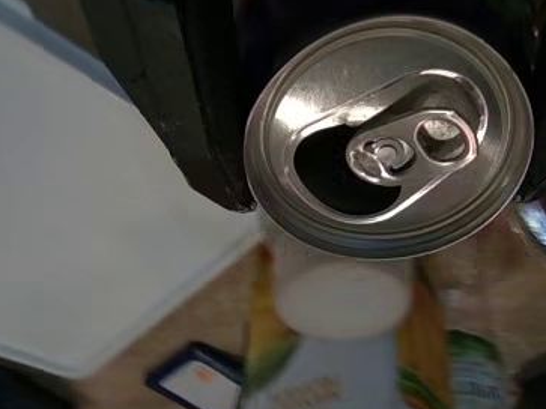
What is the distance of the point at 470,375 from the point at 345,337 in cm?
13.0

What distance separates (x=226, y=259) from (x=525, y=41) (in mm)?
225

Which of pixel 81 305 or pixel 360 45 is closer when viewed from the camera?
pixel 360 45

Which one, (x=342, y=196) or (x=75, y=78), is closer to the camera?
(x=342, y=196)

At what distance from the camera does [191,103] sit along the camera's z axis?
7.4 centimetres

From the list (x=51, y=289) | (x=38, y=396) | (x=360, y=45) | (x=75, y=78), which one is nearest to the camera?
(x=360, y=45)

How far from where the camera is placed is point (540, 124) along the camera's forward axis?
0.09m

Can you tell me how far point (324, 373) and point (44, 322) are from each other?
19.6 centimetres

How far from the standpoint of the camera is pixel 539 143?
8.7cm

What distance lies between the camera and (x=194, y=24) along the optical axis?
69mm

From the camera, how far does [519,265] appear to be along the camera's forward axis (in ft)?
1.14

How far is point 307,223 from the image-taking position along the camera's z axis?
3.71 inches

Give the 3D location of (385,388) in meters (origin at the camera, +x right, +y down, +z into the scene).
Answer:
(0.041, 0.068, 0.209)

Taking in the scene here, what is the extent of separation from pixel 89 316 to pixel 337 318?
0.20m

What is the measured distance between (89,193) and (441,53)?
8.62 inches

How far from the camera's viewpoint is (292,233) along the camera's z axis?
9.6cm

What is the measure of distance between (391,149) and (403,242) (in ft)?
0.06

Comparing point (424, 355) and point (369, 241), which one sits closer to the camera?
point (369, 241)

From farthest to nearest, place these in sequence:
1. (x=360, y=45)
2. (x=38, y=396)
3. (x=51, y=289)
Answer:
(x=38, y=396), (x=51, y=289), (x=360, y=45)

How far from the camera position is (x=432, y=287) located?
0.28 m

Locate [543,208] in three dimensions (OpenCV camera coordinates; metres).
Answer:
(0.111, 0.001, 0.233)

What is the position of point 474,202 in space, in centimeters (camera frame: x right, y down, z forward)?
(3.1, 0.0, 8.9)

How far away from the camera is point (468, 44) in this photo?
74 millimetres
